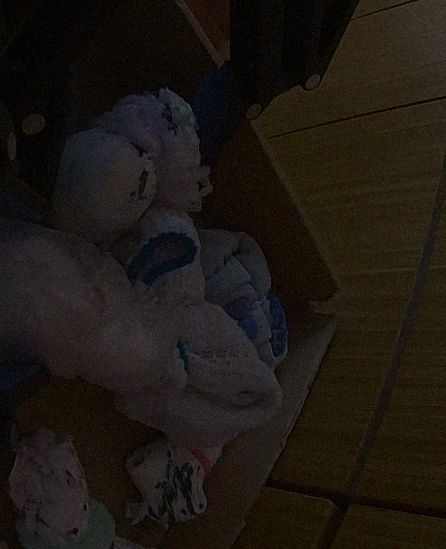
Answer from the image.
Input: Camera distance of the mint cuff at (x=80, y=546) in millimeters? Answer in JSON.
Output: {"estimate_mm": 153}
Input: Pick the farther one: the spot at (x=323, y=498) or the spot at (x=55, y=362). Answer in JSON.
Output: {"estimate": "spot at (x=323, y=498)"}
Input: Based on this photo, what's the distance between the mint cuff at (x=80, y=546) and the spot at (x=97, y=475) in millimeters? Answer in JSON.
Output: {"estimate_mm": 46}
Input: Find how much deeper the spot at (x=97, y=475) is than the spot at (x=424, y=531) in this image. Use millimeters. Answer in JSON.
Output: {"estimate_mm": 31}
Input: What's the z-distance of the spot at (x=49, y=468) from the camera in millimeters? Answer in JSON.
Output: {"estimate_mm": 155}
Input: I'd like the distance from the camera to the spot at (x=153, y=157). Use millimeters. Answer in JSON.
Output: {"estimate_mm": 174}
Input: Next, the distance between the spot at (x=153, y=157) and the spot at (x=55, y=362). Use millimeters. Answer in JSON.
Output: {"estimate_mm": 76}
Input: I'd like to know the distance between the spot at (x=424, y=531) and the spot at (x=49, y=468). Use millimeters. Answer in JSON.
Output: {"estimate_mm": 132}
